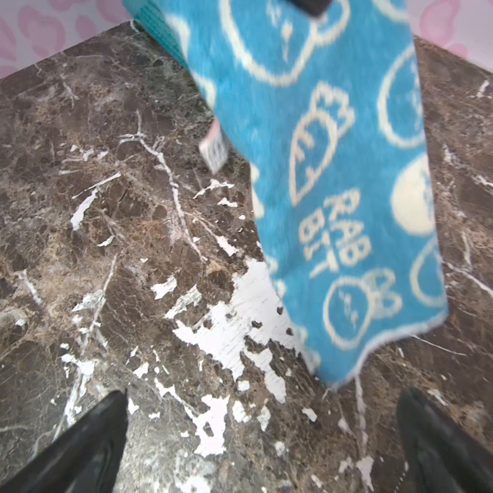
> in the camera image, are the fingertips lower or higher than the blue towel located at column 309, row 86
lower
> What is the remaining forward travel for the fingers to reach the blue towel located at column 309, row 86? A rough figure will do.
10 centimeters
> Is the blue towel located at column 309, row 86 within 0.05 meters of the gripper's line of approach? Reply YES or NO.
NO
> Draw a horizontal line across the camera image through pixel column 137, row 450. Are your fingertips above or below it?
above
